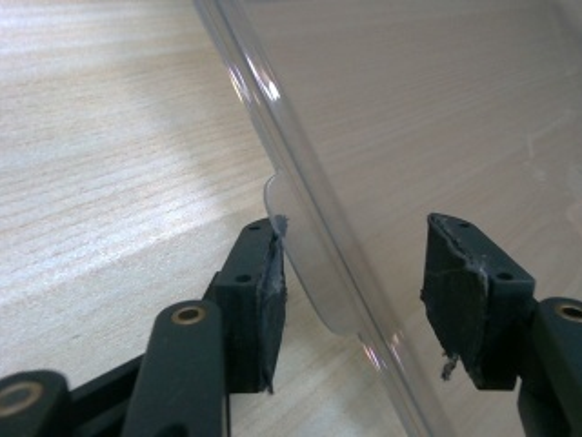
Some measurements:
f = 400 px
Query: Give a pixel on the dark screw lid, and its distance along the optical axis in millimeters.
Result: I can't see the dark screw lid here.
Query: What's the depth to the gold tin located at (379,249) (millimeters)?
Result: The camera can't see the gold tin from here.
